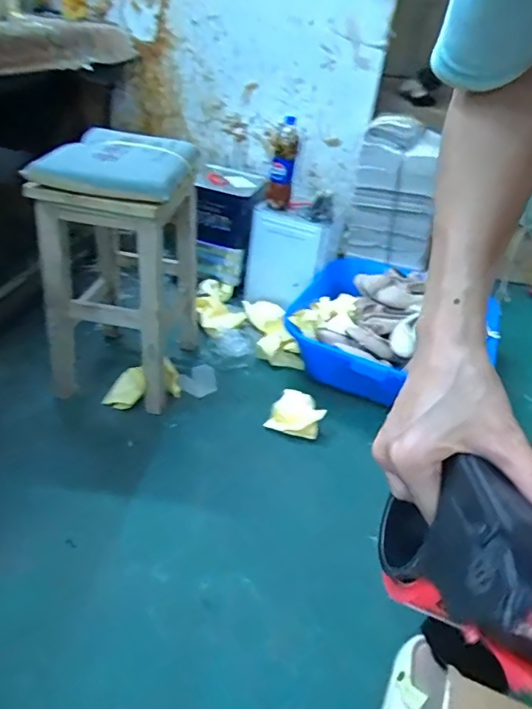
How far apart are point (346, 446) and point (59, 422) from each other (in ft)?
2.147

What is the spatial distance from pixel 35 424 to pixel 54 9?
1.585m

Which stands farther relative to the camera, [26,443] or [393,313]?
[393,313]

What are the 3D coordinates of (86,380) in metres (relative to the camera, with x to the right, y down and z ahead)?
(-0.445, 0.065, 1.257)

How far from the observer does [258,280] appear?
160.3 cm

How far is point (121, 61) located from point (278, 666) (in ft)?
5.456

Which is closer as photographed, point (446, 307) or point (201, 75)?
point (446, 307)

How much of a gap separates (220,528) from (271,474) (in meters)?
0.167

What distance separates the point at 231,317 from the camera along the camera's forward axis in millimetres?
1617

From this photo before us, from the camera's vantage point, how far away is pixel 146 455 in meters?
1.110

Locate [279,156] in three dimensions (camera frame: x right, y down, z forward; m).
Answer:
(0.038, -0.551, 1.408)

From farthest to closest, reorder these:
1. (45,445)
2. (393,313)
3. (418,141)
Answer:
(418,141)
(393,313)
(45,445)

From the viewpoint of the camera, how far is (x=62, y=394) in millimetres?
1218

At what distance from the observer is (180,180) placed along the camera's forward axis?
1.007 metres

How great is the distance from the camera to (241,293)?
1651 mm

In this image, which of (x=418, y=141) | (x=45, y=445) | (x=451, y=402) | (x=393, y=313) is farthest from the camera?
(x=418, y=141)

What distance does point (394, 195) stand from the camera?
160.7 cm

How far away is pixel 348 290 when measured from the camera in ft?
5.322

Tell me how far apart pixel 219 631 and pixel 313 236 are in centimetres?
110.0

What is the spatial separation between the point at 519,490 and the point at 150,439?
0.979m

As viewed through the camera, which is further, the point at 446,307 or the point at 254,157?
the point at 254,157

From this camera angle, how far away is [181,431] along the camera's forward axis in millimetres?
1173

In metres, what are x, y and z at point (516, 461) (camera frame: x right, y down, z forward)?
(0.130, 0.056, 0.262)
